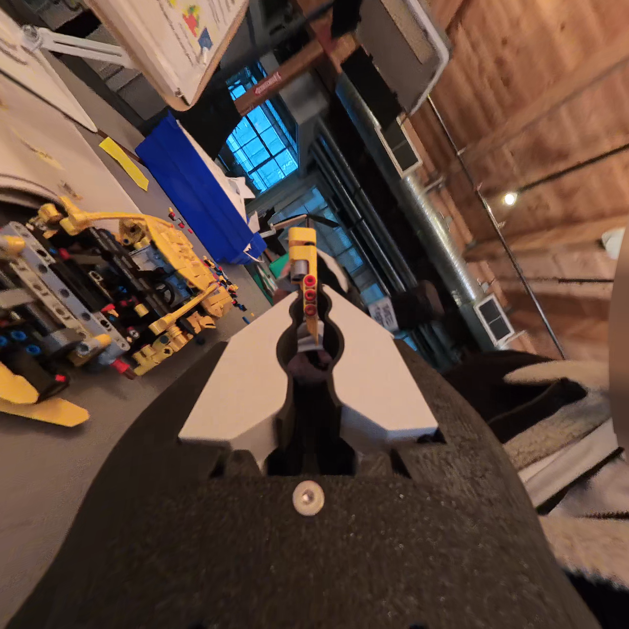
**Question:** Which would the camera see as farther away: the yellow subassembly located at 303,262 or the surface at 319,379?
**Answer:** the surface at 319,379

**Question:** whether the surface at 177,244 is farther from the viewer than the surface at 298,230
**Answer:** yes

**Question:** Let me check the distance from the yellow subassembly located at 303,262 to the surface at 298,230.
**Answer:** 18 mm

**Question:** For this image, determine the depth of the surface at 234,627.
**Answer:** 36 mm

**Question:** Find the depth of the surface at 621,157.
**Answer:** 2079 mm

